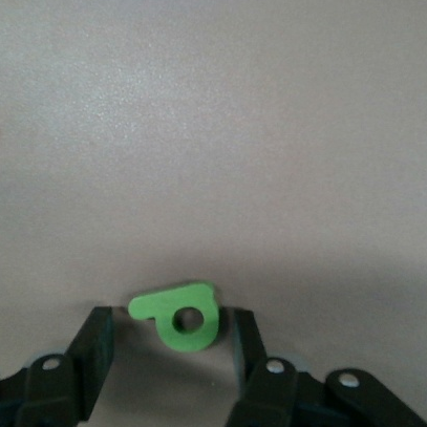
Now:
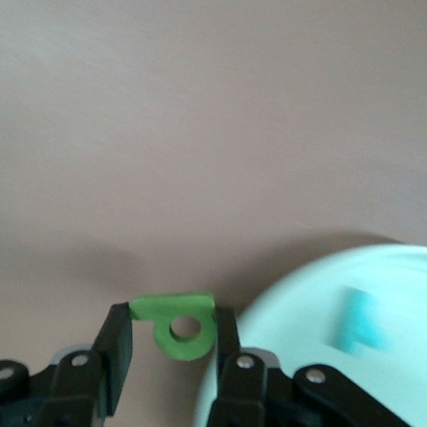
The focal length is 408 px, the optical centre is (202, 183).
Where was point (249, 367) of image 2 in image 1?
on the gripper
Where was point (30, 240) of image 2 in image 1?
[350, 288]
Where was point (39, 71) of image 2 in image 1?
[317, 52]
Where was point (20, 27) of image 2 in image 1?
[280, 0]
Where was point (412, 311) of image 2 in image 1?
out of view
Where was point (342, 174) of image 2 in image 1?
out of view
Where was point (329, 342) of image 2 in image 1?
out of view
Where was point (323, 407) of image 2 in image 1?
on the gripper
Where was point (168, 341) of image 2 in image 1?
moved
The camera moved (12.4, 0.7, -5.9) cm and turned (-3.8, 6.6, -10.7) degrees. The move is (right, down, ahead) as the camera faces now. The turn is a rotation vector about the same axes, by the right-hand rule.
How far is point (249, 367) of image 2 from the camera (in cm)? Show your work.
Match in image 1: it moves with the camera, so can't triangulate
Depth ≈ 11.4 cm
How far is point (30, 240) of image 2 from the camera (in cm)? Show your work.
Match in image 1: (350, 288)
Lens distortion: small
Corrected for the turn = (350, 288) rotated by (3.8, -6.6, 10.7) degrees = (279, 277)
Parallax in x = 279 - 30 = 249 px
Pixels from centre = 279 - 202 = 77 px
Depth = (focal length × move right - pixels from centre × move ahead) / parallax = (408 × 12.4 - 77 × (-5.9)) / 249 = (5059.2 - (-454.3)) / 249 = 5513.5 / 249 = 22.1 cm
